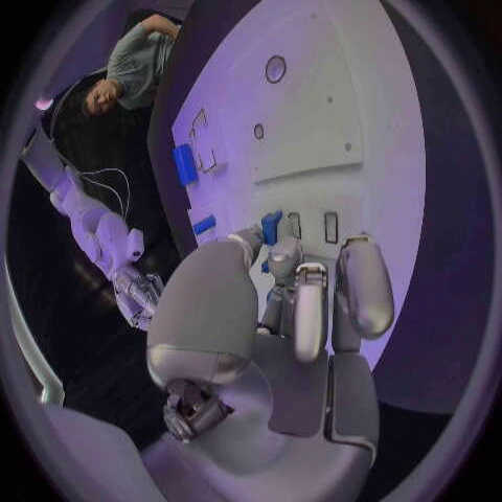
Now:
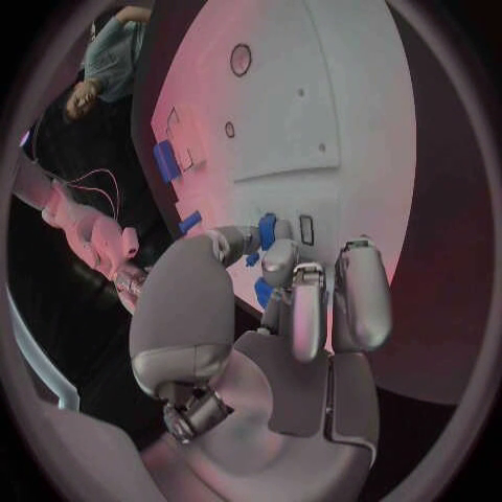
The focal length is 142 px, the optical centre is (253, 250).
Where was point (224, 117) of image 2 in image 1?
[254, 119]
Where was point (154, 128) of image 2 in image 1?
[174, 131]
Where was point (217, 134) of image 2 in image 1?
[244, 136]
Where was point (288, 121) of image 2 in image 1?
[317, 124]
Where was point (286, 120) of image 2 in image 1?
[315, 123]
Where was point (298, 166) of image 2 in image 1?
[325, 164]
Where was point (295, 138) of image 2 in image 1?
[323, 139]
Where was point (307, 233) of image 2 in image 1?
[332, 231]
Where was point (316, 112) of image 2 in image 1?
[342, 116]
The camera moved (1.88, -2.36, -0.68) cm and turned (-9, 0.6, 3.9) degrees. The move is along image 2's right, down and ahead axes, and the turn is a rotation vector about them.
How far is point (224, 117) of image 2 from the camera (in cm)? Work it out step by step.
Same point in image 1: (254, 119)
Lens distortion: too large to triangulate
Depth ≈ 10.9 cm
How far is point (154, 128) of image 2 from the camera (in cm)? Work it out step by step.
Same point in image 1: (174, 131)
Lens distortion: too large to triangulate
Depth ≈ 20.7 cm
